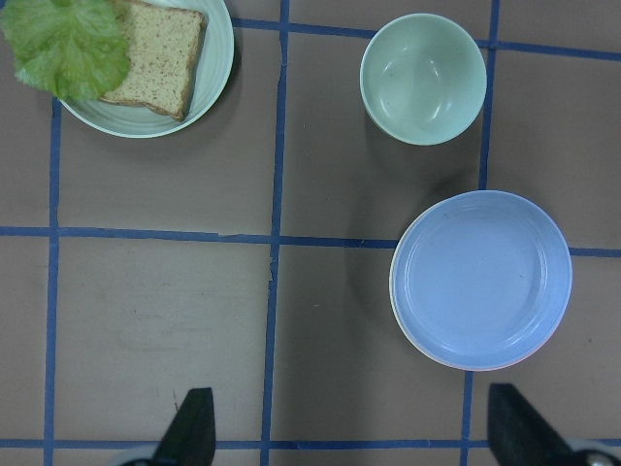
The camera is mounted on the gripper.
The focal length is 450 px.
Determine the left-right offset of the blue plate seen at (481, 266) from the fingertips. Measure in millimetres. Answer: Around 184 mm right.
What advance is still needed to bring the fingertips level with the blue plate seen at (481, 266), in millimetres? Answer: Roughly 373 mm ahead of the tips.
